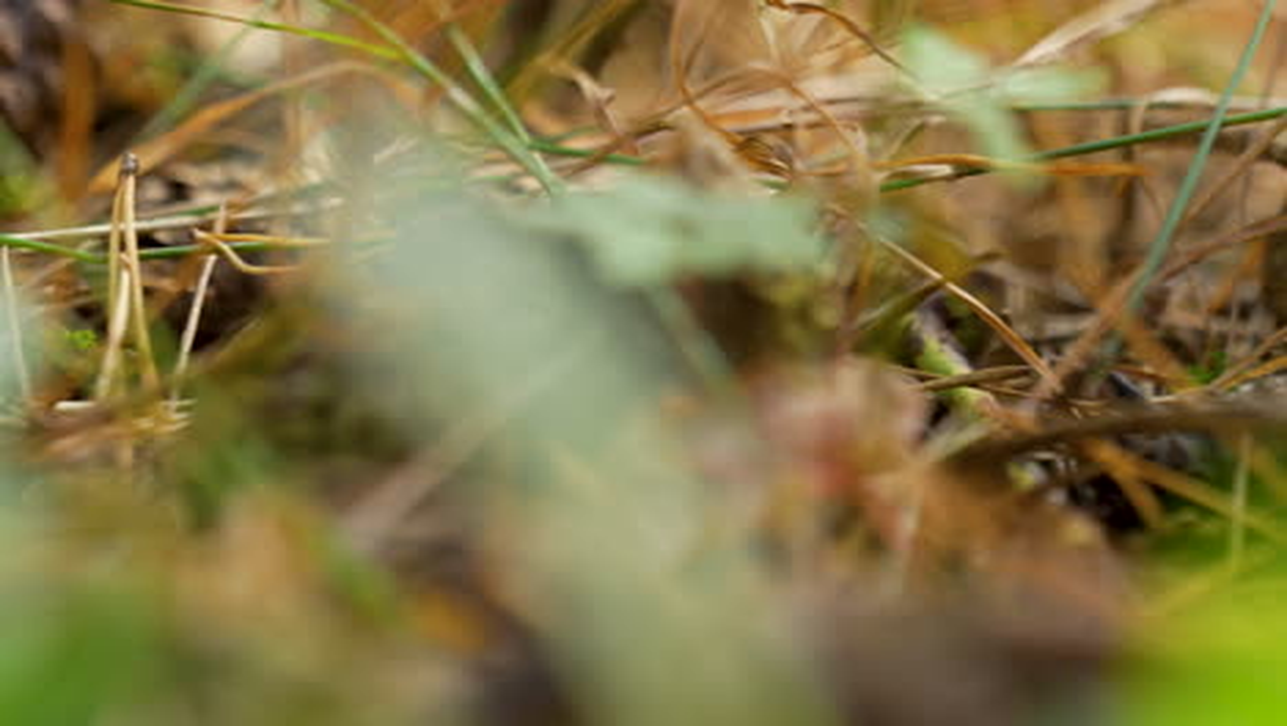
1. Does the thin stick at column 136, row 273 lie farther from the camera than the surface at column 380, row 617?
yep
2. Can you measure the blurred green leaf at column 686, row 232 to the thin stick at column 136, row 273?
About 13.4 cm apart.
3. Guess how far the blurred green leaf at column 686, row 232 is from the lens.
About 23.9 cm from the camera.
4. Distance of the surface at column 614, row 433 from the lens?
Its depth is about 24.7 cm.
